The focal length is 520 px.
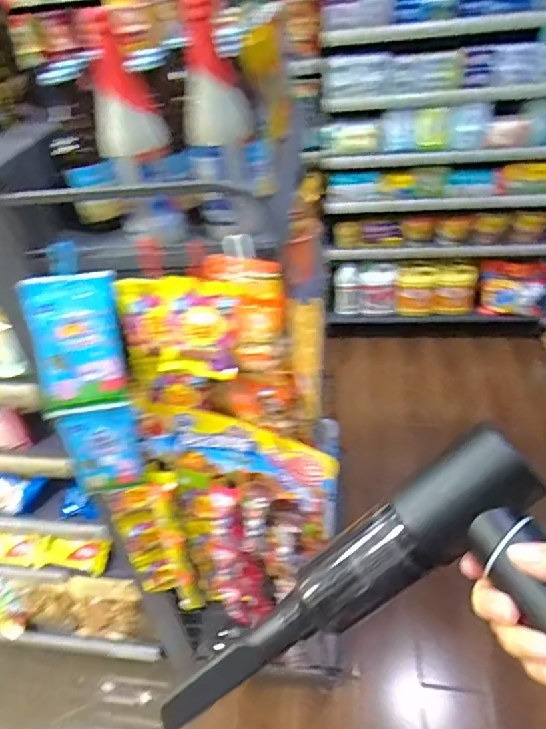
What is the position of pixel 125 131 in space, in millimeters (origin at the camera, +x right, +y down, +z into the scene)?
(-148, -234, 524)

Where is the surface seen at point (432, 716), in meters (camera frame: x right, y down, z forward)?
(0.377, 0.832, 1.237)

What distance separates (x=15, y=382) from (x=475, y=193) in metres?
1.558

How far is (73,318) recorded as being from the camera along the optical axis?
58.2cm

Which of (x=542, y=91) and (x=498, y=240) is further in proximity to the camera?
(x=498, y=240)

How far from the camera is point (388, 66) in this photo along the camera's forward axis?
153.8 centimetres

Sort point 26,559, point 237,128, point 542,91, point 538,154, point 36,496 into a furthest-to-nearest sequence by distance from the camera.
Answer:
point 538,154 > point 542,91 > point 26,559 > point 36,496 > point 237,128

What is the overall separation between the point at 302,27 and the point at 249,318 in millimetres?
1353

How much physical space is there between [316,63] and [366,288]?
0.836 meters

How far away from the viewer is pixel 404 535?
0.339 meters

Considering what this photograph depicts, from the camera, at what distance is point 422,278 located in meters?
2.042

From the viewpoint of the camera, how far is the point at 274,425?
65.2 centimetres

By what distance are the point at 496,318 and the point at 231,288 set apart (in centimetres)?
174.9

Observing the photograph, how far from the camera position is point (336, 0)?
1.588 metres

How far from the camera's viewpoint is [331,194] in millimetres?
1983

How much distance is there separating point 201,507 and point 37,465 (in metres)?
0.337

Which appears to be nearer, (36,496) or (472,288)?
(36,496)

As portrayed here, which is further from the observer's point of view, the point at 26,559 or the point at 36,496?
the point at 26,559

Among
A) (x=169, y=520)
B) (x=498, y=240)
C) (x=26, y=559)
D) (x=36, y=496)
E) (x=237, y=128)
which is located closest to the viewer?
(x=237, y=128)

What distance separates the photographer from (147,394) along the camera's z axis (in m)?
0.672

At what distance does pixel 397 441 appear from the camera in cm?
178.0

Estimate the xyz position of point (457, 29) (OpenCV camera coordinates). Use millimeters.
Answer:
(415, -755, 1195)

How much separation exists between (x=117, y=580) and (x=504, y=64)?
153.5cm
